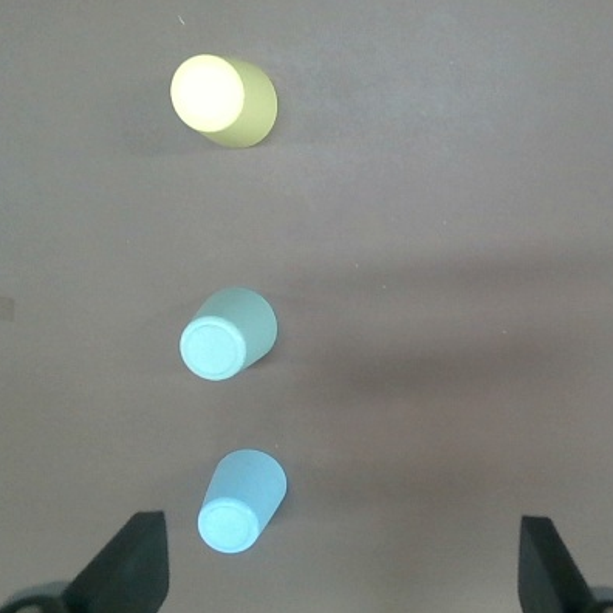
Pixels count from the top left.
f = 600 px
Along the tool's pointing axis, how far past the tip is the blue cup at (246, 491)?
37.3 cm

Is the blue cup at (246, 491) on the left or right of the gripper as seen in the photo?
Left

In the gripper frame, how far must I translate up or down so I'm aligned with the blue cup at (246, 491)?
Down 15.0 cm

